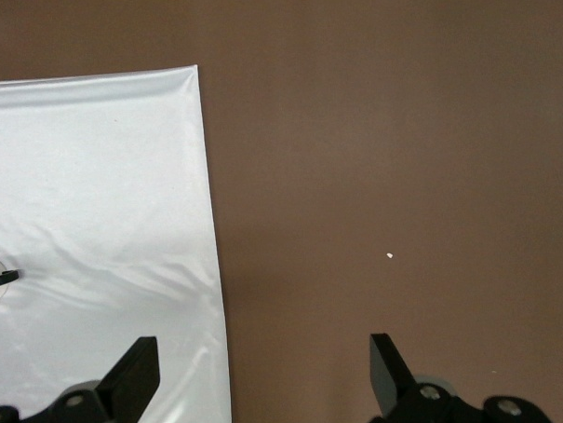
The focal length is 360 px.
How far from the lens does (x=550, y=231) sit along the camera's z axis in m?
0.628

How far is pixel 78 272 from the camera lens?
640mm

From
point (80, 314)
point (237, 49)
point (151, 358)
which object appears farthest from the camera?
point (80, 314)

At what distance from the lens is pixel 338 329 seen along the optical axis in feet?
2.122

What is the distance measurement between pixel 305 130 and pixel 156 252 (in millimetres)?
334

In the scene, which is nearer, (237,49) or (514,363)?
(237,49)

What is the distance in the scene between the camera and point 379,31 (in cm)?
60.0

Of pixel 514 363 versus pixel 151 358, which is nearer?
pixel 151 358

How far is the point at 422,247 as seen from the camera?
63.2 centimetres

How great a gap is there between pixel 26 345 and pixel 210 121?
51.9cm

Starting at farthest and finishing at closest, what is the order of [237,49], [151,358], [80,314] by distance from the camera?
[80,314]
[237,49]
[151,358]

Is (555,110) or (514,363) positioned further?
(514,363)

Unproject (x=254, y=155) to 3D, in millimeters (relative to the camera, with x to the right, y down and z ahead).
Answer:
(-46, -97, 620)

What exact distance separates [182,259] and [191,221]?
6.9 cm

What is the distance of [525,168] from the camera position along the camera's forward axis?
619mm

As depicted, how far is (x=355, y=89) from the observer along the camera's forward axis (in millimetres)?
609

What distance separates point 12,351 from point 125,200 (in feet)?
1.128

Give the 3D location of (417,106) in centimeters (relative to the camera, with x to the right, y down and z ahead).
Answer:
(23.3, -18.0, 61.1)

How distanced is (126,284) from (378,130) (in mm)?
517

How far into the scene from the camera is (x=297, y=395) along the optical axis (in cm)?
65.8

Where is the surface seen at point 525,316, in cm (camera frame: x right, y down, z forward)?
(44.4, 19.1, 64.2)

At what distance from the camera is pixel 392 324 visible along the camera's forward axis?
0.645m

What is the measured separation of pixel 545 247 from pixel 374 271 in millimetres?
312
